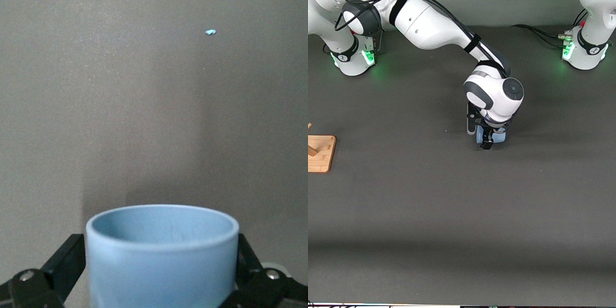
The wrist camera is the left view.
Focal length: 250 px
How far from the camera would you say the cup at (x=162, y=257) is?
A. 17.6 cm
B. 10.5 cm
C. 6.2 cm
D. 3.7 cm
B
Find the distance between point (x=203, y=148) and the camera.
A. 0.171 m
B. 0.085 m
A
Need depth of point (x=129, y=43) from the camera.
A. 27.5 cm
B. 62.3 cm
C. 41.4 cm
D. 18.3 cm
D
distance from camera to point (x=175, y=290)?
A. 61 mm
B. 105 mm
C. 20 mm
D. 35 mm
B
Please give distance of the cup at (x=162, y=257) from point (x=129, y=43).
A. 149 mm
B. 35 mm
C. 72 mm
A
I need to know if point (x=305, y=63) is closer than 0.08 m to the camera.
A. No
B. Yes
A
